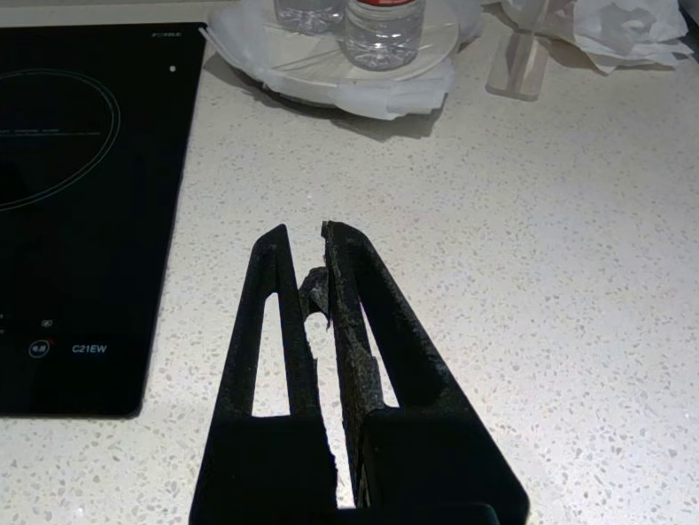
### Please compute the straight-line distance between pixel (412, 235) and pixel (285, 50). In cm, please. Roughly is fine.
21 centimetres

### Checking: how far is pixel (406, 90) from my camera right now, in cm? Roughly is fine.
45 centimetres

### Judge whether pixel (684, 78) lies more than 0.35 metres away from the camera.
yes

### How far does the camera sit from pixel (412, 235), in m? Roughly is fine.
0.41 metres

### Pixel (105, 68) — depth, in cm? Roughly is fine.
52 centimetres

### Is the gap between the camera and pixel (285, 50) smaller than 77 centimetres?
yes

